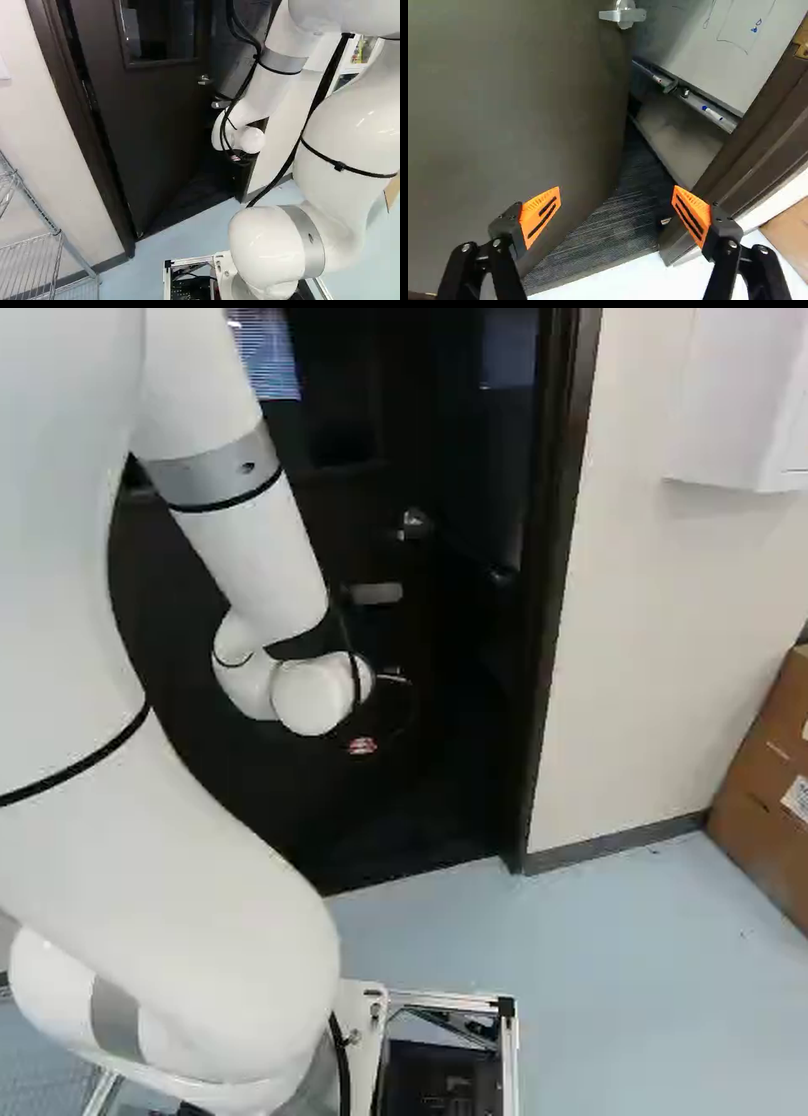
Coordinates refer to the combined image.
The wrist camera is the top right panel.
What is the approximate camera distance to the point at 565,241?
2.839ft

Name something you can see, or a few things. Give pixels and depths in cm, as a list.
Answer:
- whiteboard (707, 50): 68.0 cm

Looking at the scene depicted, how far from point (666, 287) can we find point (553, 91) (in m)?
1.007

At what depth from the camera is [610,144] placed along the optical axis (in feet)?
2.428

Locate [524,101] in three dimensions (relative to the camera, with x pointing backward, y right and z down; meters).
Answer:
(-0.343, -0.205, -0.128)

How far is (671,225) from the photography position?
0.680 meters

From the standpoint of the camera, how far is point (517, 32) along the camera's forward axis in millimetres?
273

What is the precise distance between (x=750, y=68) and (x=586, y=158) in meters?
0.714

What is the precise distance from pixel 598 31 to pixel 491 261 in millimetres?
508

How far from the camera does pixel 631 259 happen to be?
2.709 ft

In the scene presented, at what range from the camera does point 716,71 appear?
2.167 feet

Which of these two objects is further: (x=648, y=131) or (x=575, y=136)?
(x=648, y=131)

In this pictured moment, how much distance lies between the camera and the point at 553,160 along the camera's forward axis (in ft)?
1.657

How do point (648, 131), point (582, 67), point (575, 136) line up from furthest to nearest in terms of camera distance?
point (648, 131), point (575, 136), point (582, 67)

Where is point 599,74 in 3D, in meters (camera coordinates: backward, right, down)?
(-0.476, -0.042, -0.262)

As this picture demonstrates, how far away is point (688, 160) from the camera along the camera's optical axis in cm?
112.6

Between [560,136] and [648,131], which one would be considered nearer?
[560,136]

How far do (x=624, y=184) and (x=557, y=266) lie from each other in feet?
2.188
